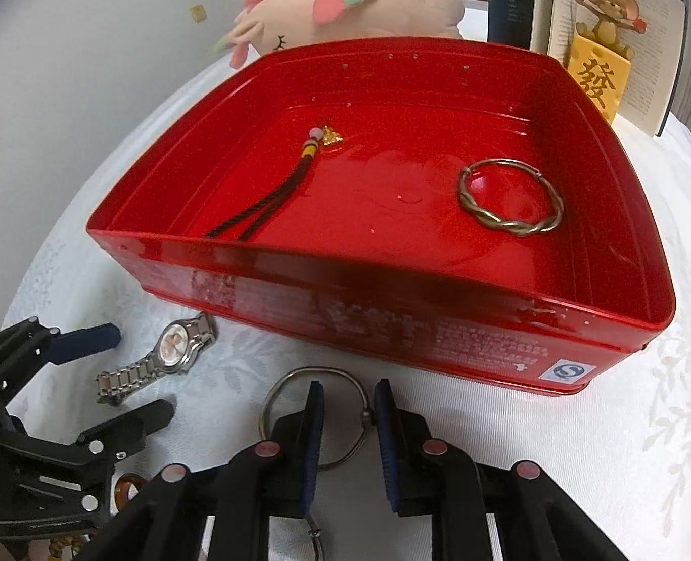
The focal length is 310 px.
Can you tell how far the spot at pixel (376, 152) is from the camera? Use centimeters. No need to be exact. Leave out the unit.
21

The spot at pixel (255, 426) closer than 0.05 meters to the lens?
no

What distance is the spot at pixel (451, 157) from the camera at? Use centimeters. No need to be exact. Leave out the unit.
19

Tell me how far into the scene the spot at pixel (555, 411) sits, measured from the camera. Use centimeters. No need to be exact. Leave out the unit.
10

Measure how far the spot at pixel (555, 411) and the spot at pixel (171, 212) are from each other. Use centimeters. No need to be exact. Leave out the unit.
24

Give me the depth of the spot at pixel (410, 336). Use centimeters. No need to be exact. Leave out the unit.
10

